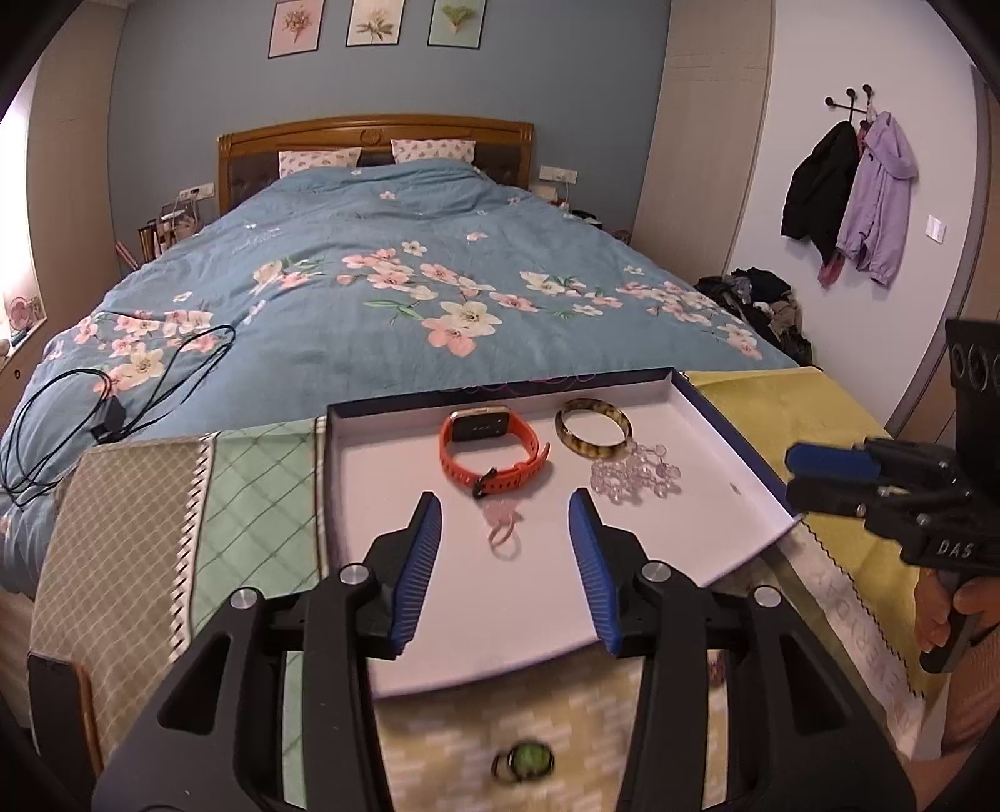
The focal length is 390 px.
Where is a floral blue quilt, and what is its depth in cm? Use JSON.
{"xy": [456, 294], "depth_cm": 62.4}
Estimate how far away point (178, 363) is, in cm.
45.9
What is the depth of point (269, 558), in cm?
17.5
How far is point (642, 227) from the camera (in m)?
2.348
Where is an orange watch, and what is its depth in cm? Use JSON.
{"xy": [494, 421], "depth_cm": 26.7}
